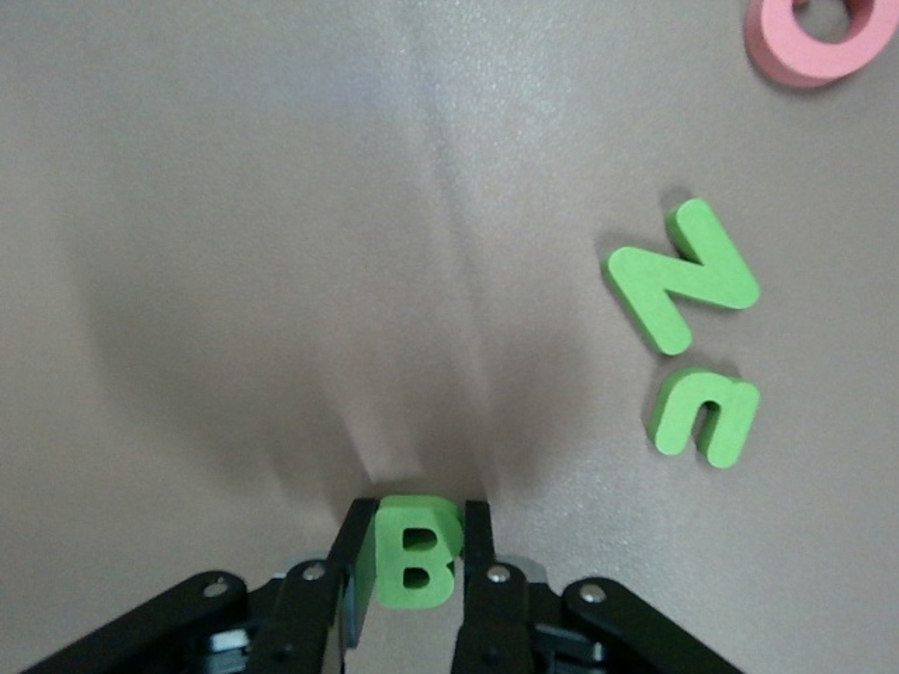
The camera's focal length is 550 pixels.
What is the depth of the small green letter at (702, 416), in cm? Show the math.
True span ≈ 2.5 cm
Edges: (656, 402), (749, 430)
Span in pixels = √((749 - 656)² + (430 - 402)²) = 97 px
Distance from the camera = focal length × true span / span in pixels = 550 × 2.5 / 97 = 14.2 cm
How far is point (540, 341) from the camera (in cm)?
15.0
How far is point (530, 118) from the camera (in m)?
0.14
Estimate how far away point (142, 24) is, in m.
0.14
